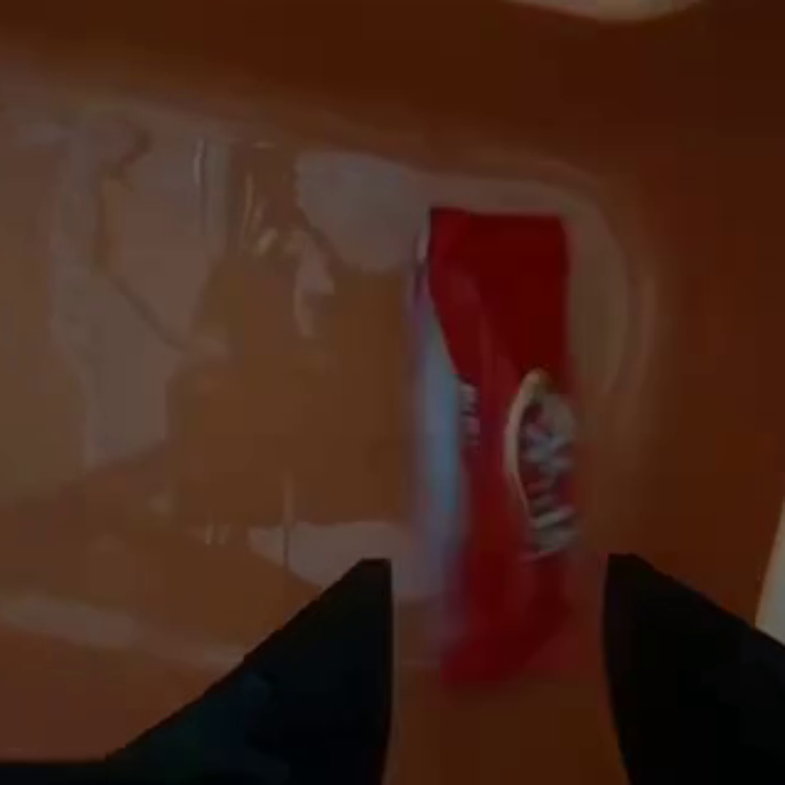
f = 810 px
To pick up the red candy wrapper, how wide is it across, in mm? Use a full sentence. The span of the red candy wrapper from edge to edge is 29 mm.
